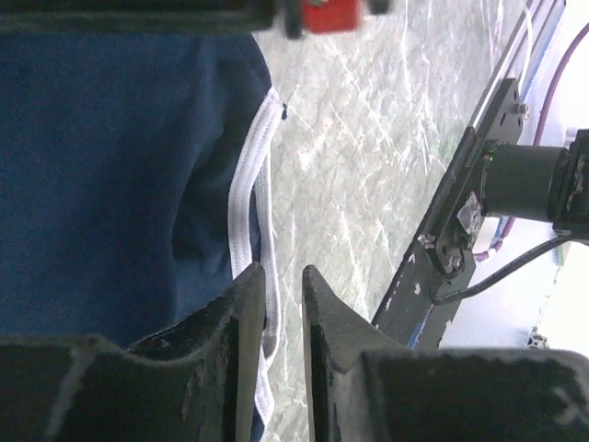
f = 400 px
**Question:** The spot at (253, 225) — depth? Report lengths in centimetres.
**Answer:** 17.9

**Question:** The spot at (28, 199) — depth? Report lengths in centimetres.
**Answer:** 11.6

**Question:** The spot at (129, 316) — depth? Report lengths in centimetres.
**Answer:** 14.5

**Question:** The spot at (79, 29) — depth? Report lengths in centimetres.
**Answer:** 7.4

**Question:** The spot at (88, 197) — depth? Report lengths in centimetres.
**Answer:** 12.8

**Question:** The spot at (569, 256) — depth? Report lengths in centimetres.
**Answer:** 77.2

